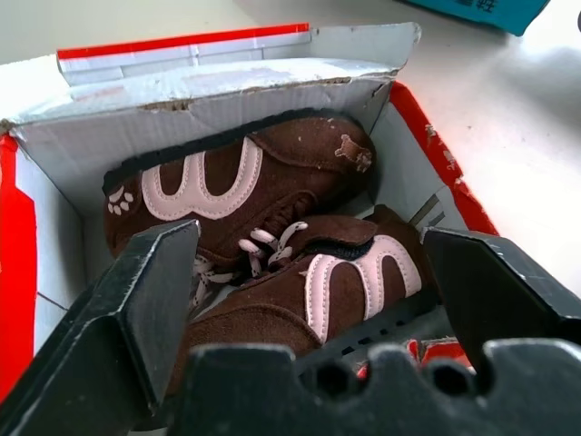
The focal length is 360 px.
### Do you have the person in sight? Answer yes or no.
no

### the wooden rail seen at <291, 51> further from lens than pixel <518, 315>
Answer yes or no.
No wooden rail in view, so I can't say.

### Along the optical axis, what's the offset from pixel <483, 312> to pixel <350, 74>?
118 millimeters

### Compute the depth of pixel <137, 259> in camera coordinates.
69 millimeters

